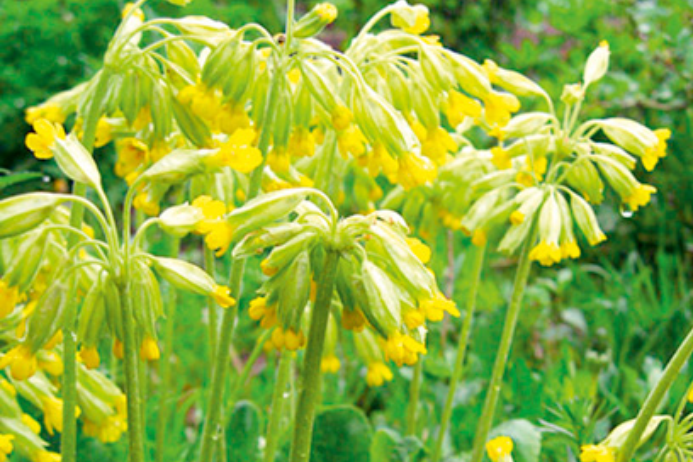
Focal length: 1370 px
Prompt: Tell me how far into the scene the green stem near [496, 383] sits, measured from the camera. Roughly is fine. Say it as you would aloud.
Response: four hundred forty-eight millimetres

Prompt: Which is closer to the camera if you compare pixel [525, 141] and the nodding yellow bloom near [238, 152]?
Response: the nodding yellow bloom near [238, 152]

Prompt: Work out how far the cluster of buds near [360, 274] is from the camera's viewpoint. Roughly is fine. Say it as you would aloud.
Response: three hundred forty-eight millimetres

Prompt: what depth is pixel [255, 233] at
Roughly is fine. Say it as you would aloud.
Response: three hundred fifty-five millimetres

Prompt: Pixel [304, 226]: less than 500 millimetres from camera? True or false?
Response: true

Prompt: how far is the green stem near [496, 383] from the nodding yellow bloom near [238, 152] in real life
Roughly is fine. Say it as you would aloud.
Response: one hundred thirty-three millimetres

